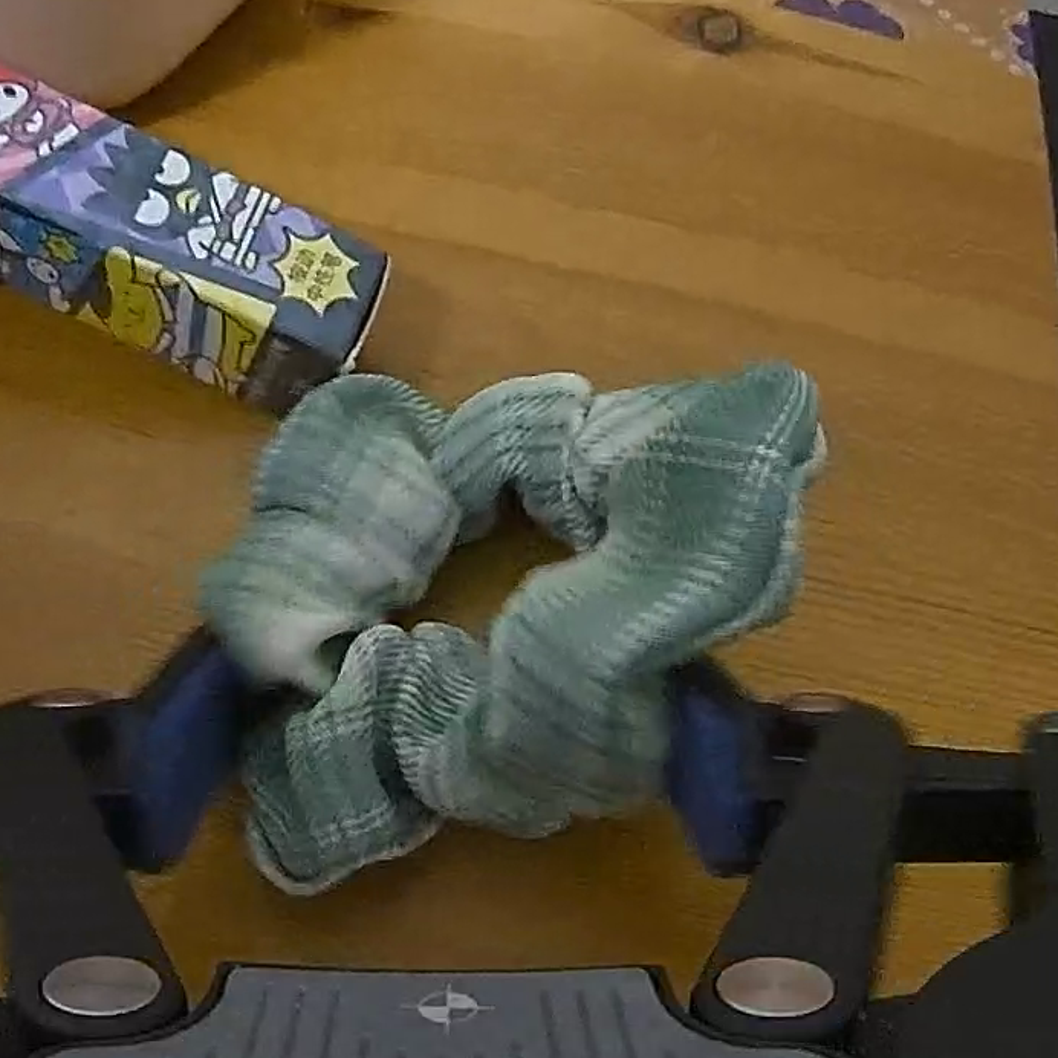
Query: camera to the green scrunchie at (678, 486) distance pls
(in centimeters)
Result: 12 cm
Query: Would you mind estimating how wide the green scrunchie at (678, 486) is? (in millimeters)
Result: 64 mm
